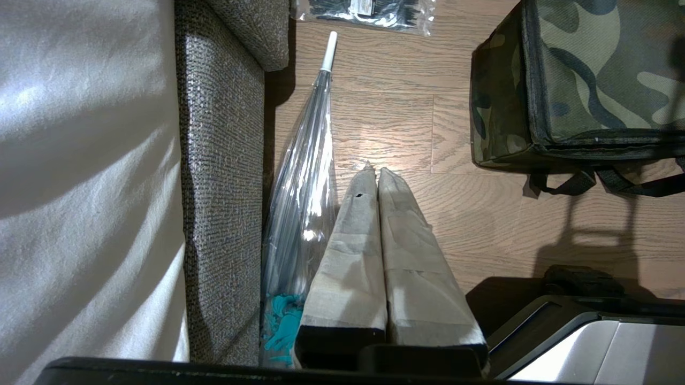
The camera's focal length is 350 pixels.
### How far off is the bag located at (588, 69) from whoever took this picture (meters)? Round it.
approx. 0.40 meters

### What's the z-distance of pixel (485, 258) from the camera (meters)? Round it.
approx. 0.59 meters

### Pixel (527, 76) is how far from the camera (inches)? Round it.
approx. 16 inches

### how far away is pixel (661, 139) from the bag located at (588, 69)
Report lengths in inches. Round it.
approx. 5 inches

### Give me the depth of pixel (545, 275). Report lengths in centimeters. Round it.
approx. 58 centimeters

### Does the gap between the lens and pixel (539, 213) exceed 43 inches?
nope

